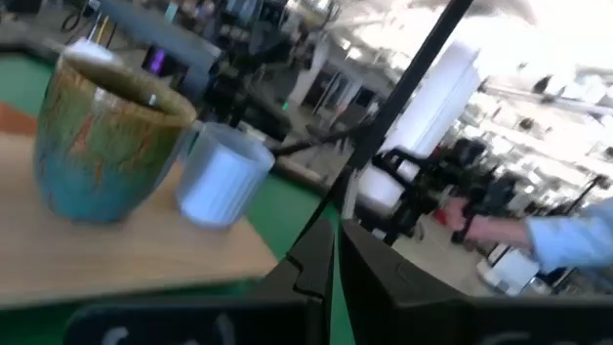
Query: Distance of point [151, 239] from the lens? Report lengths in cm. Roughly is fine. Digits only.
Result: 28
Query: What's the z-distance of point [229, 29] from the camera? Report lengths in cm. Roughly is fine. Digits only.
Result: 53
Query: In this picture, how far from the camera is point [136, 136]? Report lengths in cm. Roughly is fine. Digits only.
Result: 23
Query: How much distance separates the camera from point [174, 150]? Report lengths in cm. Roughly is fine. Digits only.
Result: 26
Query: Find the distance between point [240, 258] and the camera. Report lengths in cm. Roughly is fine. Digits only.
Result: 33
Query: Tell me how far it is between point [229, 29] and point [7, 164]. Report lengths in cm. Roughly is fine. Digits only.
Result: 38
